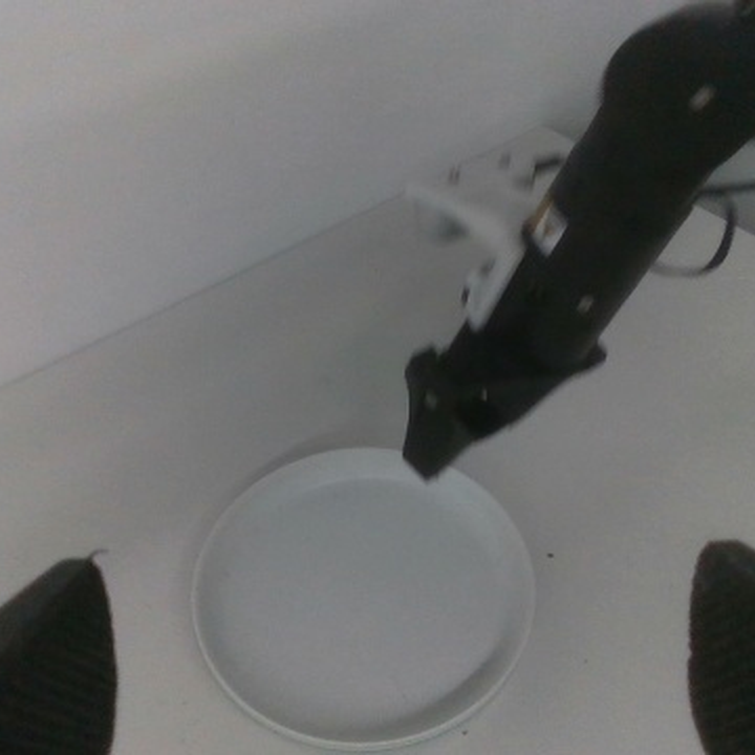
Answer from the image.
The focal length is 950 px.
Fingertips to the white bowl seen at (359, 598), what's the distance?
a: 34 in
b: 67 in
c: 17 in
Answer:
c
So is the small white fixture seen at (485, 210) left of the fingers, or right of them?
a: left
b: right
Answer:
b
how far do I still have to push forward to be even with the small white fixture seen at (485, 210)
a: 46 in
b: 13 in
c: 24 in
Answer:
b
